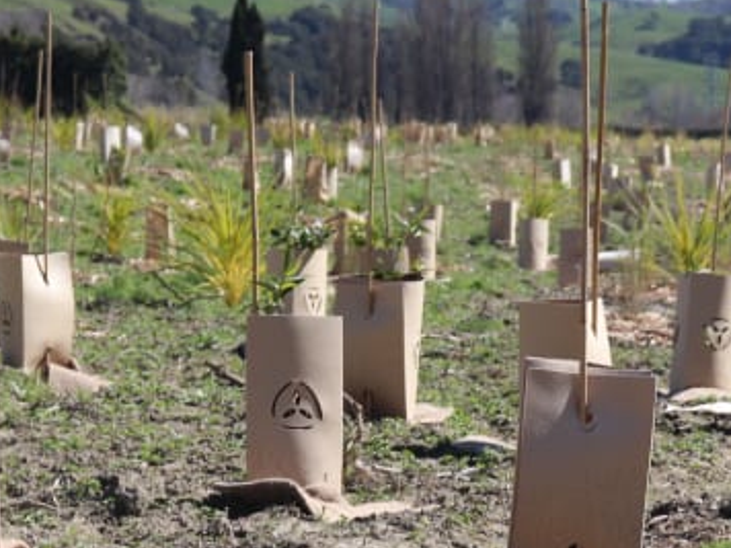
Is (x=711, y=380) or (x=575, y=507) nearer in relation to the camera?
(x=575, y=507)

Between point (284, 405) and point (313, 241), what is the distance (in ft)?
6.28

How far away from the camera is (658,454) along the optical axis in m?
6.76

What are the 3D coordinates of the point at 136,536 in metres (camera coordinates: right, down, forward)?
(-0.66, 0.75, 5.59)

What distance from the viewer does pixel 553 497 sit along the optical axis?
4.65 metres

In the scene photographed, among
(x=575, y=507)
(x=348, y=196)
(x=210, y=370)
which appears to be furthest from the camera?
(x=348, y=196)

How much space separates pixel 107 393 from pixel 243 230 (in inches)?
114

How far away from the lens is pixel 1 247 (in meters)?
8.18

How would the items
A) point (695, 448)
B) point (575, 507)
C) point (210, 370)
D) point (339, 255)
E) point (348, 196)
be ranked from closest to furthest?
point (575, 507) < point (695, 448) < point (210, 370) < point (339, 255) < point (348, 196)

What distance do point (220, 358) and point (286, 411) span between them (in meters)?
2.98

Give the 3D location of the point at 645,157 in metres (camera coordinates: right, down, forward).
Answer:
(3.42, -1.42, 24.36)

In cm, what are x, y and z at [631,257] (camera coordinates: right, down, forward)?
(155, -9, 1154)

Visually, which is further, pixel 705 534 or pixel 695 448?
pixel 695 448

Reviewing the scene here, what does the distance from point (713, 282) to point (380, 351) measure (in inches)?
56.2

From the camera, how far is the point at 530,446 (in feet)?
15.3

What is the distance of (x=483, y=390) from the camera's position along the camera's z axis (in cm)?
821

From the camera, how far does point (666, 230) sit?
1158 centimetres

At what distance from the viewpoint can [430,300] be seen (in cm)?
1112

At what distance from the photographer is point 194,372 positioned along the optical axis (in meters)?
8.40

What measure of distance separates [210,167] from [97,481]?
1210 cm

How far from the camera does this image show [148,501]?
5.98 meters

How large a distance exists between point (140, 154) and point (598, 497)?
13.9m
